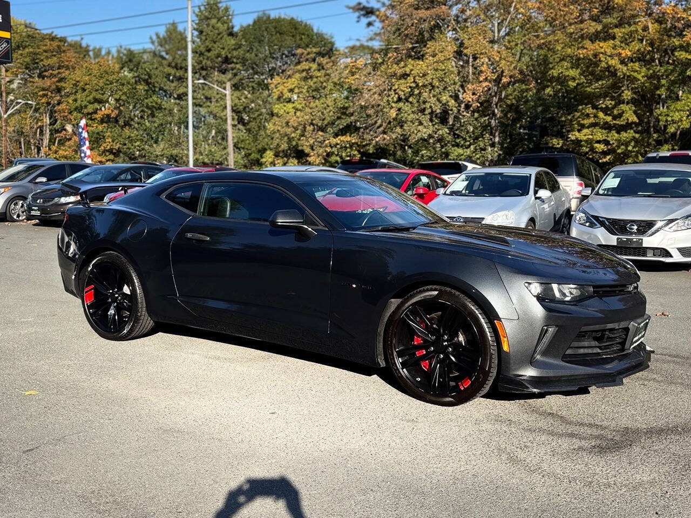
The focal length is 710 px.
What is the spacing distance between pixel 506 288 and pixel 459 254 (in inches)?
15.1

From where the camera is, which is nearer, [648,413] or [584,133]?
[648,413]

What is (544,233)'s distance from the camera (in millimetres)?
5773

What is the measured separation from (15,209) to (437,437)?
17.8 metres

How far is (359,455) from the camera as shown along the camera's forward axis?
12.4 feet

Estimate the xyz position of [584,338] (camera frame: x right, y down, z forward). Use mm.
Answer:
(1478, 489, 4379)

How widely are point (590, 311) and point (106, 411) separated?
3.07 m

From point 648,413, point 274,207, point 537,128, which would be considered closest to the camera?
point 648,413

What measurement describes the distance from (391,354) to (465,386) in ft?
1.78

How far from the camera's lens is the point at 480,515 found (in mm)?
3131

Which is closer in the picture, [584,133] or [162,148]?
[584,133]

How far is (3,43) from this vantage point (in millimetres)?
27562

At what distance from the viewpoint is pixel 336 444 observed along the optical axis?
3939 mm

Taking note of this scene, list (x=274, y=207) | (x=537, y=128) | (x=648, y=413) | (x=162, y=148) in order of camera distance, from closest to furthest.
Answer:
(x=648, y=413) < (x=274, y=207) < (x=537, y=128) < (x=162, y=148)

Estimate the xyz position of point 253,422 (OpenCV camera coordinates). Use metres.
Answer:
(-0.55, 0.99, 4.26)

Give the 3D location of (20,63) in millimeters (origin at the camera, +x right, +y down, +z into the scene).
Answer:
(-26395, -15907, 57531)

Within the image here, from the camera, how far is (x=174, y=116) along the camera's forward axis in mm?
58156

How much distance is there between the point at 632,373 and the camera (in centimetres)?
455

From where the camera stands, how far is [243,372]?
528 cm

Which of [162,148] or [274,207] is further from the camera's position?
[162,148]

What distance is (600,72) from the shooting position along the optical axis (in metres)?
24.8

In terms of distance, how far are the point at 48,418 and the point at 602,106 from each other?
24395 millimetres

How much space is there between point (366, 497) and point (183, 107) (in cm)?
5969
